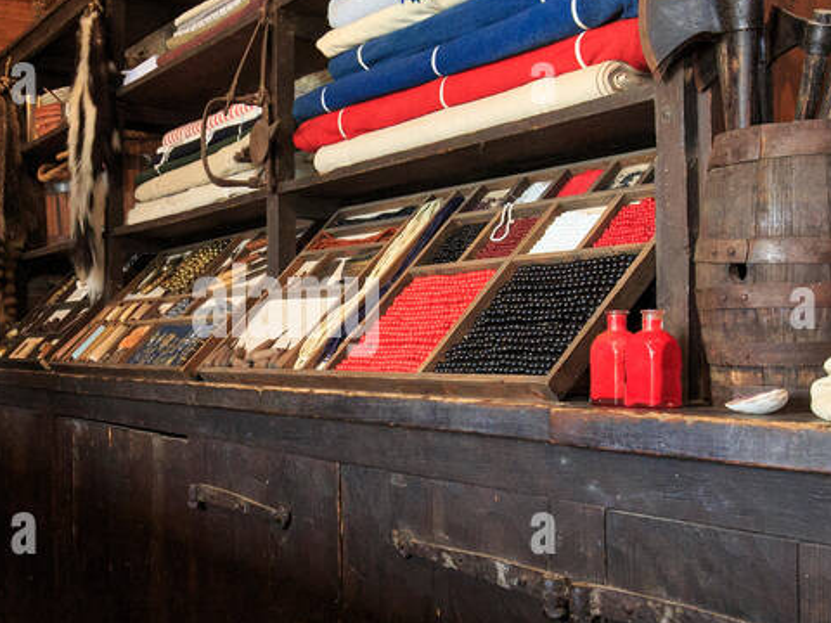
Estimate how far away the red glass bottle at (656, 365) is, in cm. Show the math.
Opposite edges: (654, 309), (652, 408)
Real span ~ 14.0 cm
Apparent span = sqrt((654 - 652)**2 + (408 - 309)**2) = 99 px
Focal length ~ 1130 px
Depth = focal length * real span / apparent span = 1130 * 14.0 / 99 = 159.8 cm
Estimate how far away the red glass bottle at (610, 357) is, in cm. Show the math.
Opposite edges: (614, 309), (605, 405)
Real span ~ 14.5 cm
Apparent span = sqrt((614 - 605)**2 + (405 - 309)**2) = 96 px
Depth = focal length * real span / apparent span = 1130 * 14.5 / 96 = 170.7 cm
